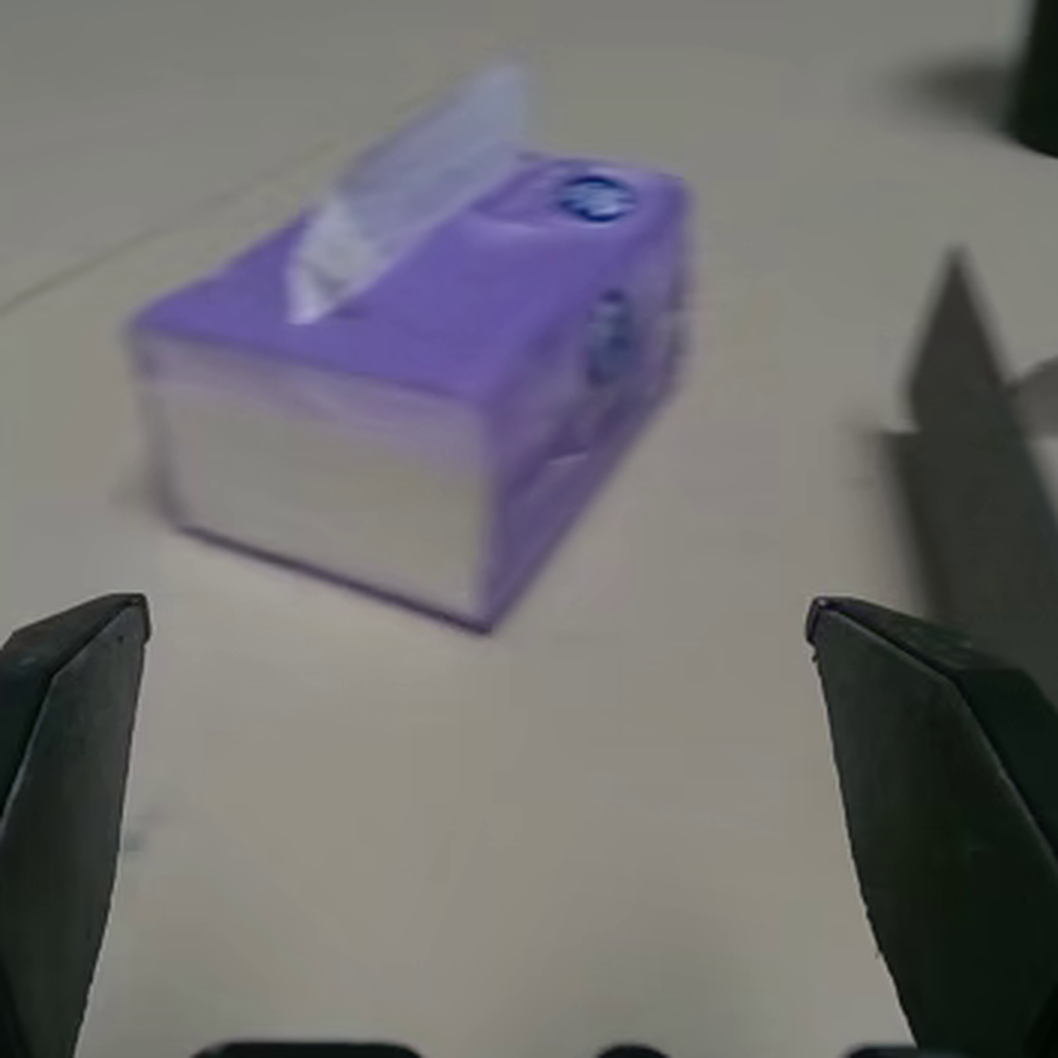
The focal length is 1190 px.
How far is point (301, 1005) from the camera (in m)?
0.208
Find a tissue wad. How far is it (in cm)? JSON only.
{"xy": [406, 445], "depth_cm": 25.7}
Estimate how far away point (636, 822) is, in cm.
23.1
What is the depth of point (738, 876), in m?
0.219
